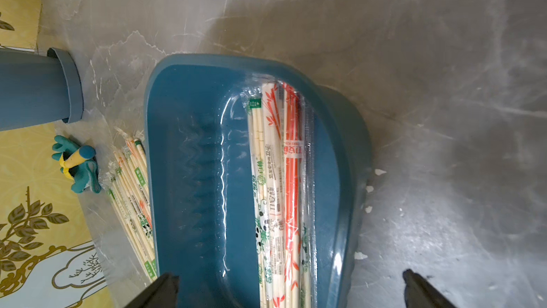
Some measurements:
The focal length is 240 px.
Measured from the camera, the dark teal plastic tray seen at 195,112 is 7.9 inches away.
Centering the claw on the dark teal plastic tray seen at 195,112 means moving it 2.9 inches left and 1.0 inches up.
